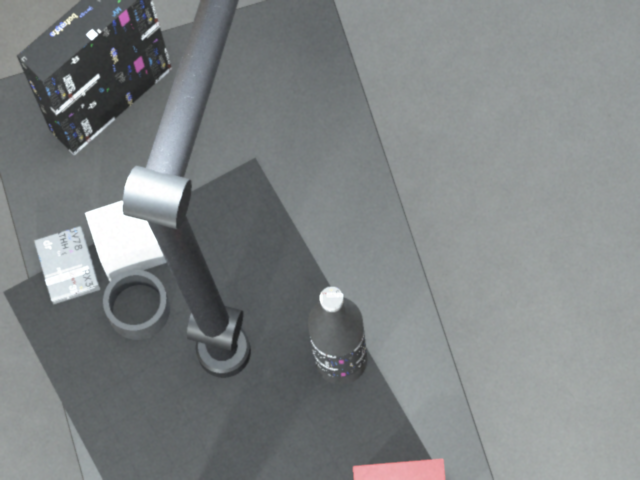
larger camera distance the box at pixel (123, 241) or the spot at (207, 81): the box at pixel (123, 241)
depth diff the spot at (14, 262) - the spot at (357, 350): 1.10 m
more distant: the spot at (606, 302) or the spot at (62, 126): the spot at (606, 302)
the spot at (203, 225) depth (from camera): 3.40 m
